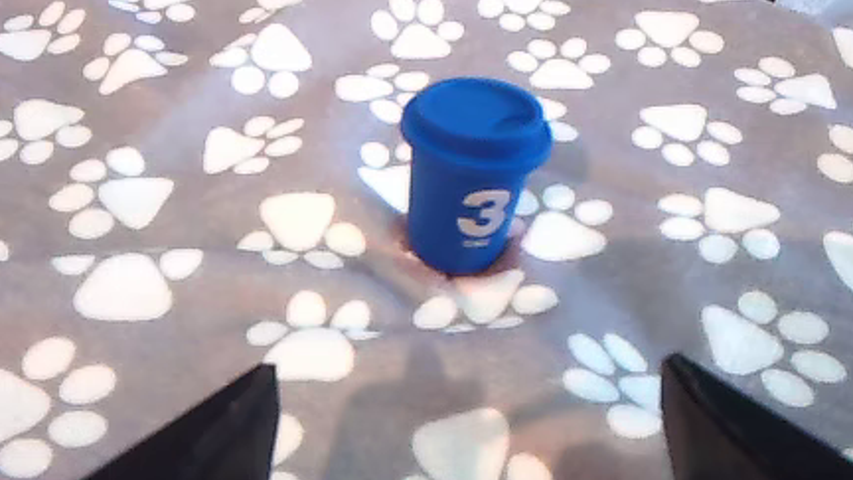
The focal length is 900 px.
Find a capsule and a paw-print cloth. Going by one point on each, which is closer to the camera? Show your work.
Capsule: pixel (474, 180), depth ≈ 20.2 cm
Paw-print cloth: pixel (91, 184), depth ≈ 24.9 cm
Comparison: 20.2 < 24.9
Answer: capsule
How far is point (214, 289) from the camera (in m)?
0.214
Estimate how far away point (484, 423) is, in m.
0.185
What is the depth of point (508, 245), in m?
0.233
